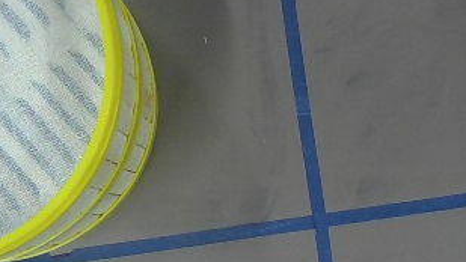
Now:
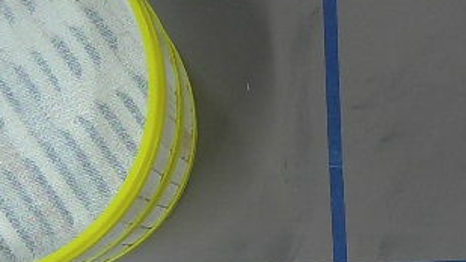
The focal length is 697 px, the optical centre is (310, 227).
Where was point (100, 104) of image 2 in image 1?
[53, 67]
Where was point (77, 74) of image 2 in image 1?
[26, 37]
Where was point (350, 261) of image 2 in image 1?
[328, 209]
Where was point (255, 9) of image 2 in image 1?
out of view
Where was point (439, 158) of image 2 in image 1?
[408, 96]
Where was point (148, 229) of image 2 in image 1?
[118, 196]
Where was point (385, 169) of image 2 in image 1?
[354, 112]
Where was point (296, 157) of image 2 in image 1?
[262, 108]
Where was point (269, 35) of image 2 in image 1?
out of view
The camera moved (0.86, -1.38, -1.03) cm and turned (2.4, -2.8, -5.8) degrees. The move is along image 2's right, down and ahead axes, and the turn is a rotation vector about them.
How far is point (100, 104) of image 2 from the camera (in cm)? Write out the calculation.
In image 1: (53, 67)
Lens distortion: small
With the camera's turn undone = (53, 67) rotated by (-2.4, 2.8, 5.8) degrees = (109, 77)
Disparity in y = 77 - 104 = -27 px
Pixels from centre = 77 - 227 = -150 px
Depth = (focal length * move down - pixels from centre * move ahead) / disparity = (697 * (-1.38) - (-150) * (-1.03)) / (-27) = (-961.86 - 154.5) / (-27) = -1116.36 / (-27) = 41.3 cm
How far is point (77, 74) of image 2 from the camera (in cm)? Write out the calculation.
In image 1: (26, 37)
Lens distortion: small
With the camera's turn undone = (26, 37) rotated by (-2.4, 2.8, 5.8) degrees = (86, 46)
Disparity in y = 46 - 74 = -28 px
Pixels from centre = 46 - 227 = -181 px
Depth = (focal length * move down - pixels from centre * move ahead) / disparity = (697 * (-1.38) - (-181) * (-1.03)) / (-28) = (-961.86 - 186.43) / (-28) = -1148.29 / (-28) = 41.0 cm
